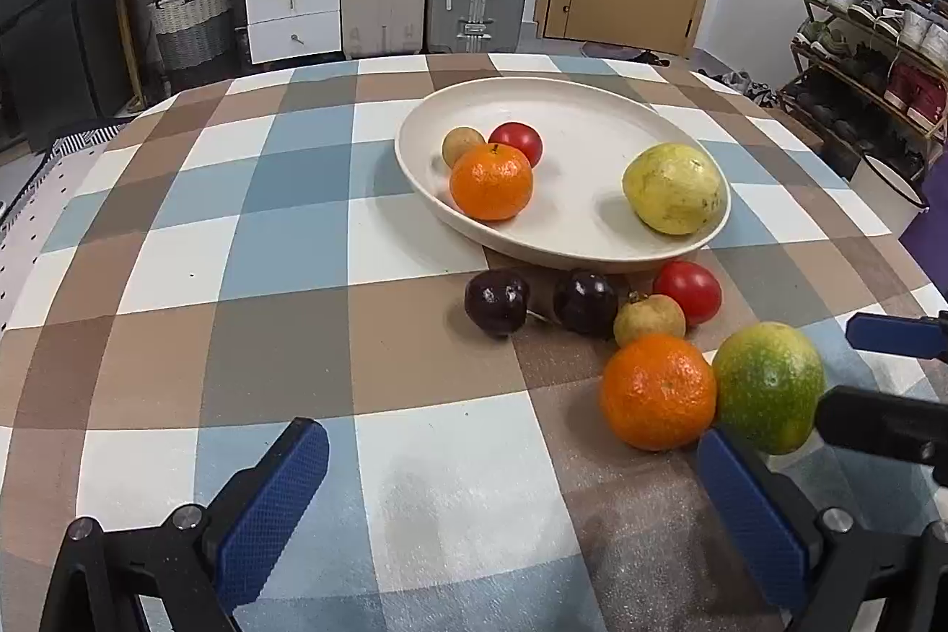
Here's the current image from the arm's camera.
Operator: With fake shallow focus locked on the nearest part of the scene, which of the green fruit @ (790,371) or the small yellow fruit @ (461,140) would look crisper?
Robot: The green fruit
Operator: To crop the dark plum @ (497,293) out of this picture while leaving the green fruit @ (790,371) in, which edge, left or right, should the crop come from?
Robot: Left
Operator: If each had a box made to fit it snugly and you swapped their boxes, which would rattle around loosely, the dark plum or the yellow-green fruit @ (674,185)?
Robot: The dark plum
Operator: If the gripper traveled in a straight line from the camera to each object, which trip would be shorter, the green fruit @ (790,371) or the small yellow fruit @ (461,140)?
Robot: The green fruit
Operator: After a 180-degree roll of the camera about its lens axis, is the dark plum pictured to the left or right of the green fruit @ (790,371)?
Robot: Right
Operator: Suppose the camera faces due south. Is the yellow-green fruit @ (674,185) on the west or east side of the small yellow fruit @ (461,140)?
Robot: West
